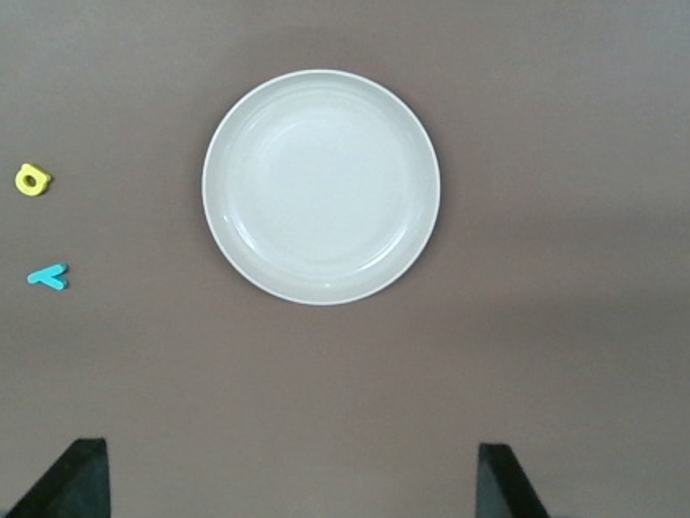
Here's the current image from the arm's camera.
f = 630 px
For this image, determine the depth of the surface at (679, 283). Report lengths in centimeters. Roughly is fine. Around 56 cm.
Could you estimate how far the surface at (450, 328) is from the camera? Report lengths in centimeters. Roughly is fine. The camera is 58 cm from the surface at (450, 328).
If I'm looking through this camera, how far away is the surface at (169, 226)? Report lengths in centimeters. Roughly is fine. The surface at (169, 226) sits about 56 cm away.
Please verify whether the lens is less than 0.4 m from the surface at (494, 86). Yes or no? no
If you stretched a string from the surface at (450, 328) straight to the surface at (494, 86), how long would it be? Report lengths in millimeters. The distance is about 217 mm.
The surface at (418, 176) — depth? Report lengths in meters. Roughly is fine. 0.53 m, roughly.
